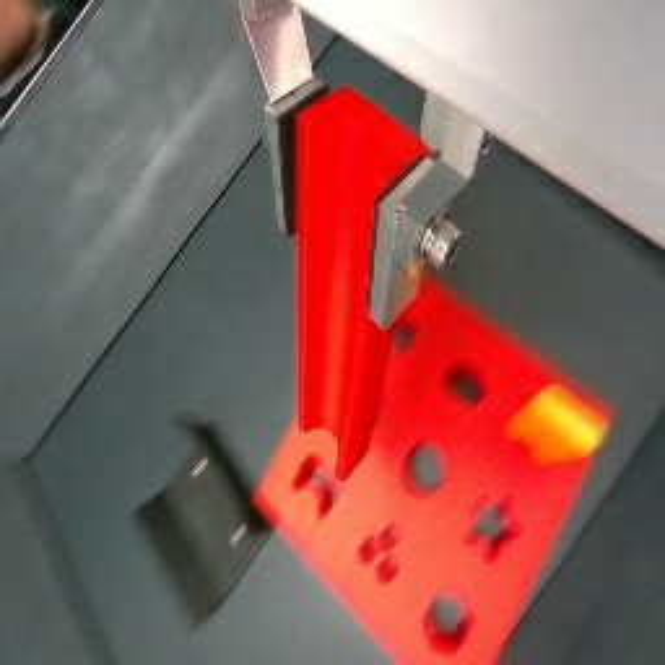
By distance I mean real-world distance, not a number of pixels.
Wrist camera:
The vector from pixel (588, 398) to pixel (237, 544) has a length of 373 millimeters.
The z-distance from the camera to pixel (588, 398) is 385 millimeters.
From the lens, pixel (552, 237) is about 423 millimeters away.
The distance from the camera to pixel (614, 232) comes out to 408 millimeters.
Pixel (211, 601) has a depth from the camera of 423 millimeters.
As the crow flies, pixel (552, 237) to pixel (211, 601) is 458 millimeters.
